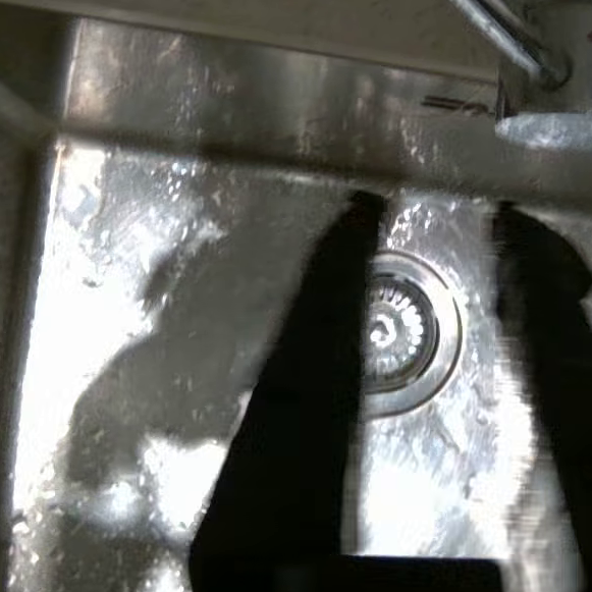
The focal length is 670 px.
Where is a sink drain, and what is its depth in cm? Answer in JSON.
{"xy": [412, 316], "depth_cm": 47.0}
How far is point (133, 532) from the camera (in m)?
0.453
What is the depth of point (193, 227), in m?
0.452
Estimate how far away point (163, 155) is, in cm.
44.5
